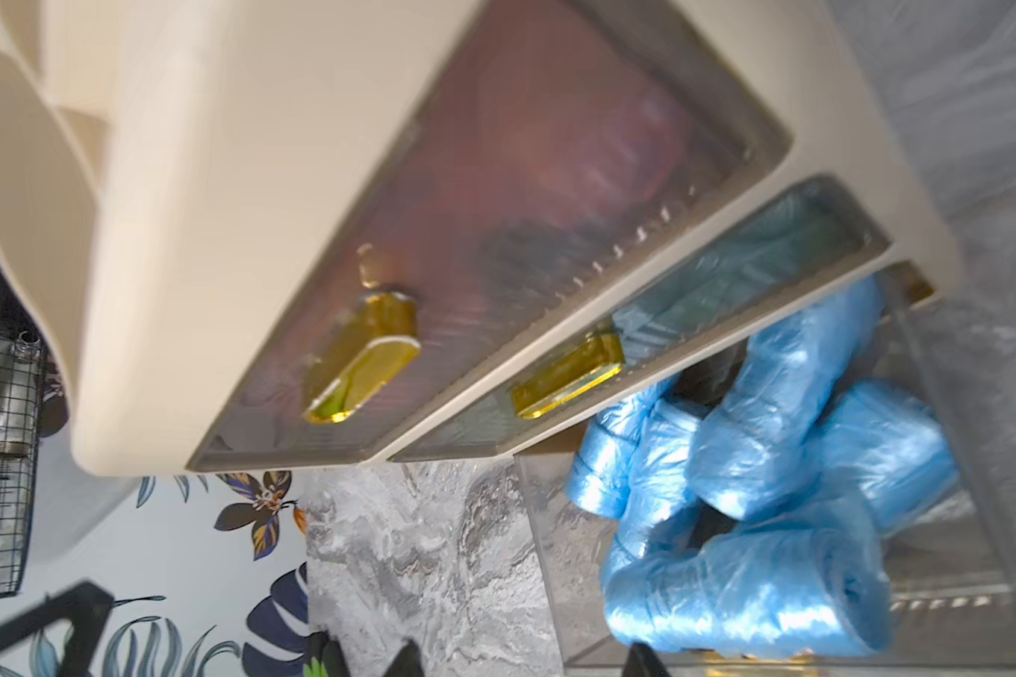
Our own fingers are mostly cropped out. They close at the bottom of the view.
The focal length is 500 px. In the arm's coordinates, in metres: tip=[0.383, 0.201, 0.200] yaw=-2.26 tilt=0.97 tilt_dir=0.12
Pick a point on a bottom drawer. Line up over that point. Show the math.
Bottom drawer: pixel (979, 629)
Spot straight below the gripper: (766, 585)
Offset right in the image ~ 0.045 m
Offset up in the image ~ -0.020 m
Image right, in the arm's axes = (cos(yaw), sin(yaw)) = (cos(-2.26), sin(-2.26)) = (-0.636, -0.772)
Image up, in the arm's axes = (-sin(yaw), cos(yaw)) = (0.772, -0.636)
Move = offset right * image right + offset up * image up = 0.045 * (-0.636, -0.772) + (-0.020) * (0.772, -0.636) = (-0.044, -0.022) m
Goal = tip + move = (0.383, 0.201) + (-0.044, -0.022) = (0.339, 0.179) m
Distance to move = sqrt((-0.044)**2 + (-0.022)**2) = 0.049 m
Lined up before the move (within 0.02 m)? 0.049 >= 0.02, so no
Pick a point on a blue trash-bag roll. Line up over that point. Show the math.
Blue trash-bag roll: pixel (751, 461)
Spot straight below the gripper: (766, 585)
Offset right in the image ~ -0.009 m
Offset up in the image ~ 0.039 m
Image right, in the arm's axes = (cos(yaw), sin(yaw)) = (cos(-2.26), sin(-2.26)) = (-0.636, -0.772)
Image up, in the arm's axes = (-sin(yaw), cos(yaw)) = (0.772, -0.636)
Move = offset right * image right + offset up * image up = -0.009 * (-0.636, -0.772) + 0.039 * (0.772, -0.636) = (0.036, -0.018) m
Goal = tip + move = (0.383, 0.201) + (0.036, -0.018) = (0.419, 0.183) m
Distance to move = sqrt(0.036**2 + (-0.018)**2) = 0.040 m
Lined up before the move (within 0.02 m)? 0.040 >= 0.02, so no
